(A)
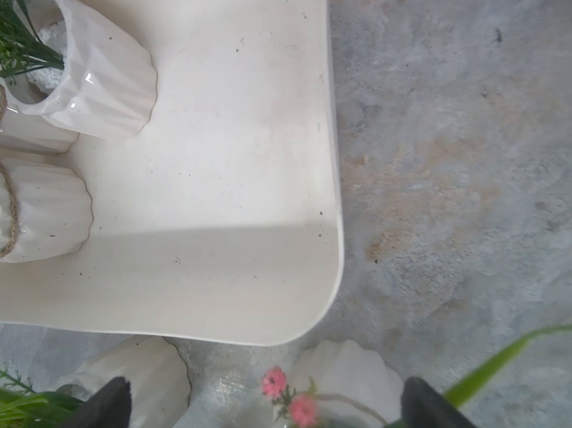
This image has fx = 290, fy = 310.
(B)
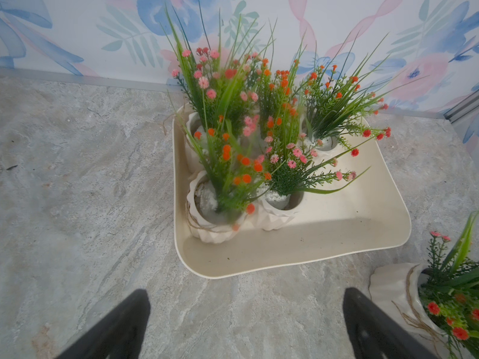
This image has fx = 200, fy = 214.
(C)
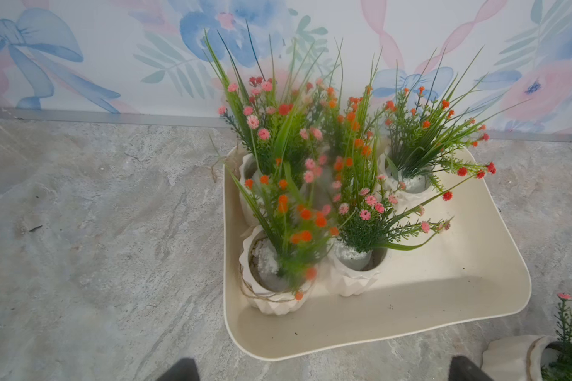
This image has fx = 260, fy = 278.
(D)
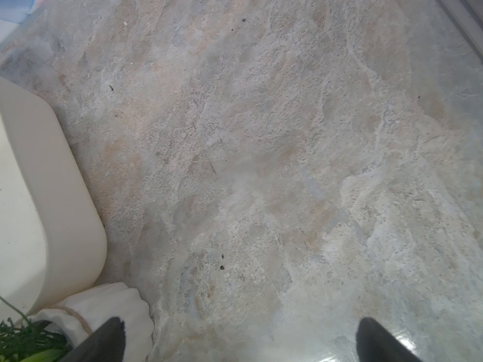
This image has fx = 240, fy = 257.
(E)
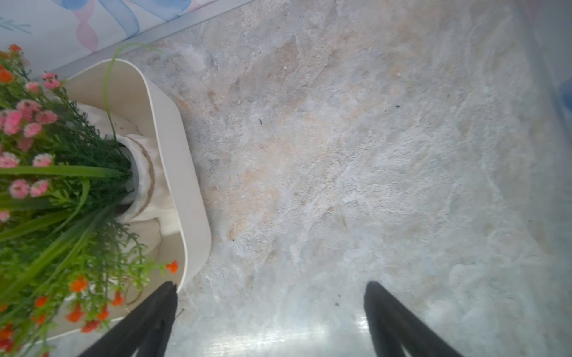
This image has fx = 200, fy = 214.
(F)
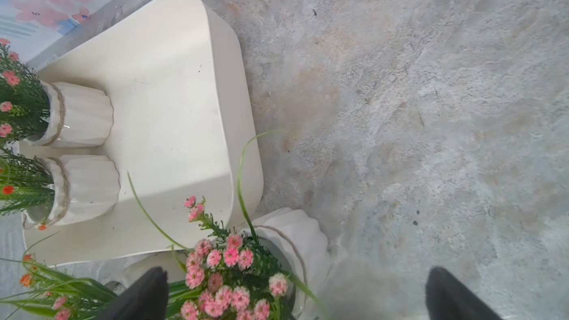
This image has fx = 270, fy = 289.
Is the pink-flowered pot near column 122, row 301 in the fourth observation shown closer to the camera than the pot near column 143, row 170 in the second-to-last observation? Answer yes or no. No
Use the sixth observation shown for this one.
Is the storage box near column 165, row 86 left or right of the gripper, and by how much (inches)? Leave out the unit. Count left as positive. 8
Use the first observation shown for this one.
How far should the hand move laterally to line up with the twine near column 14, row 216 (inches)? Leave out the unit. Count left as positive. 8
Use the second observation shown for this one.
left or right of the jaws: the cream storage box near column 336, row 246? right
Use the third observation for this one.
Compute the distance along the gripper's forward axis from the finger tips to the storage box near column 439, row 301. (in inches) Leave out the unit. 8
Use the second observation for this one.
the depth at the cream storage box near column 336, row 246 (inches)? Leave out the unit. 14
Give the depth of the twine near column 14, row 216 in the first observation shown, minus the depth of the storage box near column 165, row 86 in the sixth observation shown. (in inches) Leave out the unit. -7
